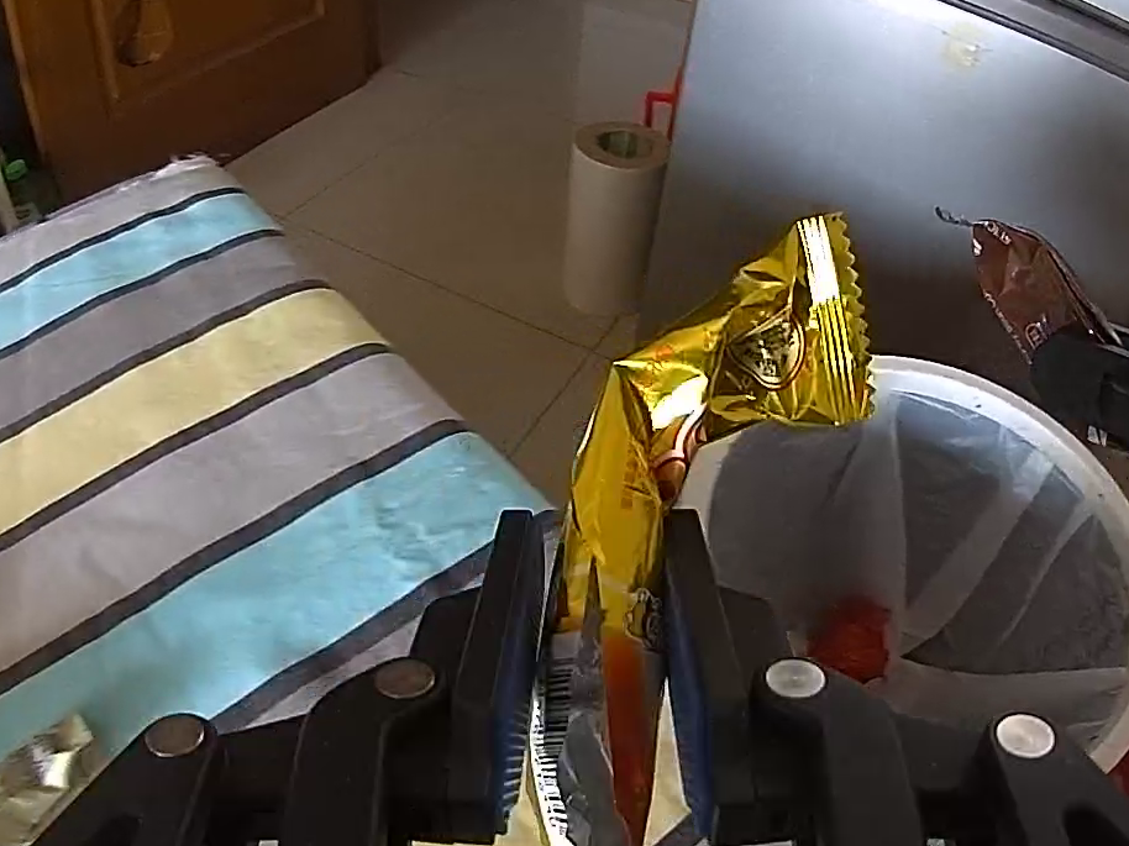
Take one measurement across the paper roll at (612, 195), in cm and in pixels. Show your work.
Real size ≈ 27.2 cm
Endpoints: (591, 314), (625, 123)
Size in pixels = √((625 - 591)² + (314 - 123)²) = 194 px
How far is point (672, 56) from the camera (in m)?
1.898
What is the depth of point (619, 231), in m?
0.986
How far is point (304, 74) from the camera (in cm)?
138.5
